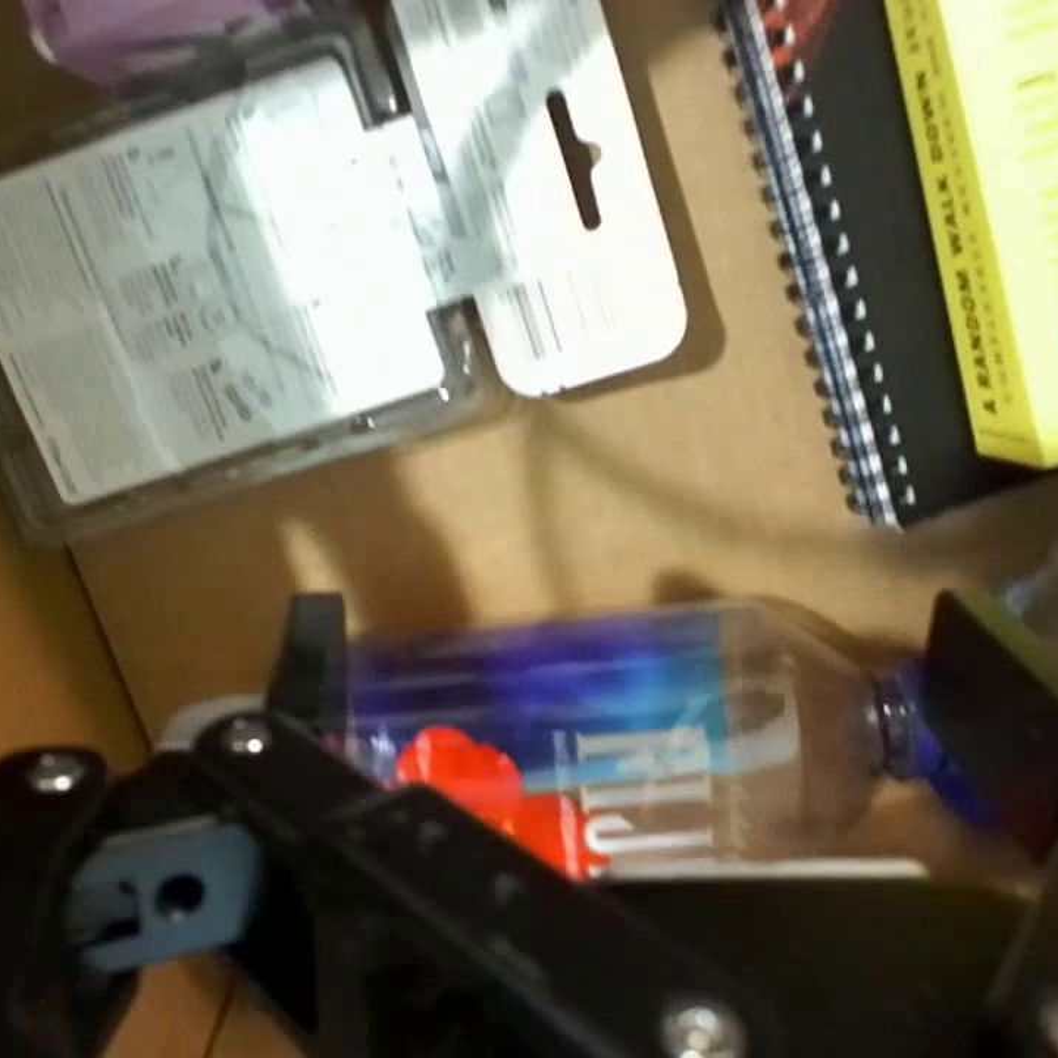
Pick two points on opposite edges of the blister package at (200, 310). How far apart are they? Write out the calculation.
True span: about 9.5 cm
Endpoints: (118, 102), (267, 477)
Span in the image = sqrt((267 - 118)^2 + (477 - 102)^2) = 404 px
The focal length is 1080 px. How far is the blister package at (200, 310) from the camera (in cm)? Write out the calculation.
Distance from the camera = focal length * true span / span in the image = 1080 * 9.5 / 404 = 25.4 cm
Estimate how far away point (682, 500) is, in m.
0.291
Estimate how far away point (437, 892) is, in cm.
8.5
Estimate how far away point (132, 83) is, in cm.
25.2
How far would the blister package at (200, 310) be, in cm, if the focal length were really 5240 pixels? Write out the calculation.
Distance from the camera = focal length * true span / span in the image = 5240 * 9.5 / 404 = 123.2 cm
